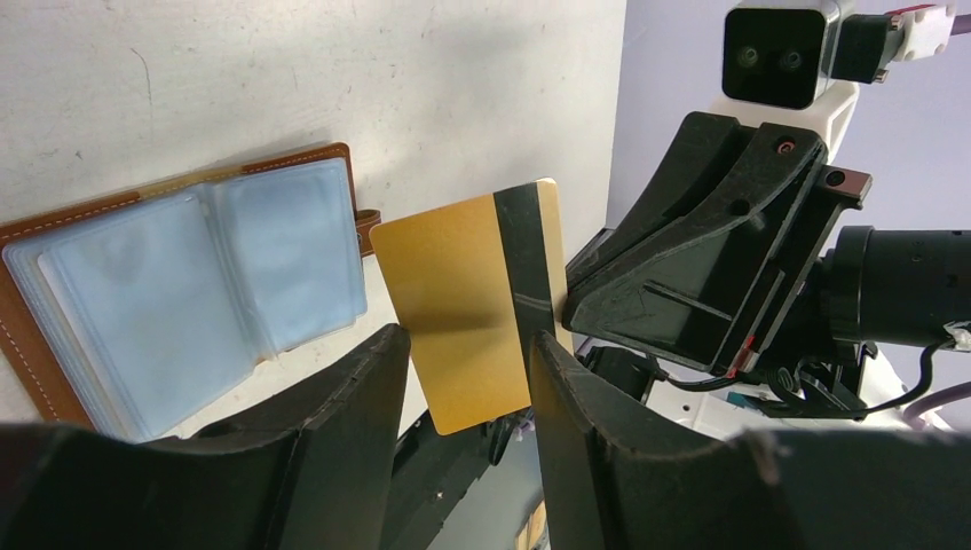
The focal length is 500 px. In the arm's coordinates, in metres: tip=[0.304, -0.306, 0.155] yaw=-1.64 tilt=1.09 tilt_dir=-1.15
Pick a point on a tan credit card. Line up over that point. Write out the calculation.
Tan credit card: at (470, 257)
Spot straight below the gripper: (454, 333)
Offset right in the picture ≈ 0.005 m
Offset up in the picture ≈ 0.023 m
Picture right, in the arm's axes = (cos(yaw), sin(yaw)) = (cos(-1.64), sin(-1.64)) = (-0.069, -0.998)
Picture up, in the arm's axes = (-sin(yaw), cos(yaw)) = (0.998, -0.069)
Move = offset right * picture right + offset up * picture up = 0.005 * (-0.069, -0.998) + 0.023 * (0.998, -0.069) = (0.023, -0.007) m
New position = tip + move = (0.304, -0.306) + (0.023, -0.007) = (0.327, -0.313) m
Distance to move = sqrt(0.023^2 + (-0.007)^2) = 0.024 m
Lined up before the move (within 0.02 m)? 0.024 >= 0.02, so no
